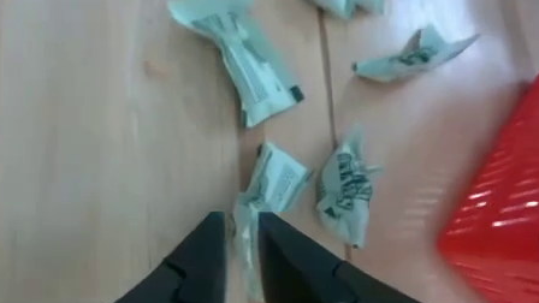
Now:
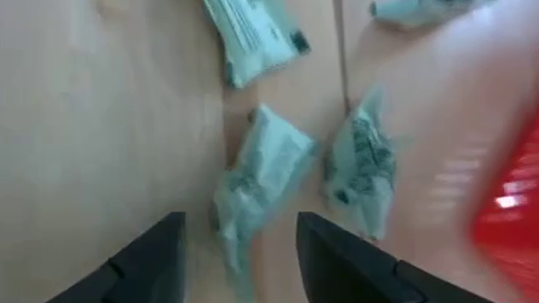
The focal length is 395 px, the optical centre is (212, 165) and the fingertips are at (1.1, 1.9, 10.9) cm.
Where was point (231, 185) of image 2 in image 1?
[245, 203]
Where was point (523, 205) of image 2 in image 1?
[475, 220]
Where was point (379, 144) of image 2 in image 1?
[359, 173]
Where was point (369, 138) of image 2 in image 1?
[352, 168]
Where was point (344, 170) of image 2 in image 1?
[332, 192]
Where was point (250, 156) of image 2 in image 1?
[260, 181]
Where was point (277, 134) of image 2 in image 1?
[279, 163]
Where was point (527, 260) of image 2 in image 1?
[479, 266]
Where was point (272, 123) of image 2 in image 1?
[275, 155]
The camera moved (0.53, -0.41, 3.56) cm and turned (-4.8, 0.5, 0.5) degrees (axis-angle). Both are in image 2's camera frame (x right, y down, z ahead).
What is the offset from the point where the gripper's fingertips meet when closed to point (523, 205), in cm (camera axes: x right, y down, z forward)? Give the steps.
In image 1: (475, 220)
Lens distortion: small
Without the rotation = (475, 220) rotated by (4.8, -0.5, -0.5) degrees = (468, 184)
Shift in x = 468 - 523 = -55 px
Pixels from centre = 468 - 212 = 256 px
Depth = (focal length * move right - pixels from centre * move ahead) / shift = (395 * 0.53 - 256 * 3.56) / (-55) = (209.35 - 911.36) / (-55) = -702.01 / (-55) = 12.8 cm
Right of the camera = (x - centre x) * depth / focal length = (523 - 212) * 12.8 / 395 = 10.1 cm
Down from the camera = (y - centre y) * depth / focal length = (205 - 165) * 12.8 / 395 = 1.3 cm
Offset = (right, down, depth) - fingertips = (10.1, 1.3, 12.8) - (1.1, 1.9, 10.9) = (9.0, -0.6, 1.9) cm
Is that point where the fingertips would close? no
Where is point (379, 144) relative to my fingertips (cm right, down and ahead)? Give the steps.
In image 1: (359, 173)
Lens distortion: small
Without the rotation = (359, 173) rotated by (4.8, -0.5, -0.5) degrees = (355, 139)
Shift in x = 355 - 379 = -24 px
Pixels from centre = 355 - 212 = 143 px
Depth = (focal length * move right - pixels from centre * move ahead) / shift = (395 * 0.53 - 143 * 3.56) / (-24) = (209.35 - 509.08) / (-24) = -299.73 / (-24) = 12.5 cm
Right of the camera = (x - centre x) * depth / focal length = (379 - 212) * 12.5 / 395 = 5.3 cm
Down from the camera = (y - centre y) * depth / focal length = (144 - 165) * 12.5 / 395 = -0.7 cm
Offset = (right, down, depth) - fingertips = (5.3, -0.7, 12.5) - (1.1, 1.9, 10.9) = (4.2, -2.6, 1.6) cm
Is that point where the fingertips would close? no
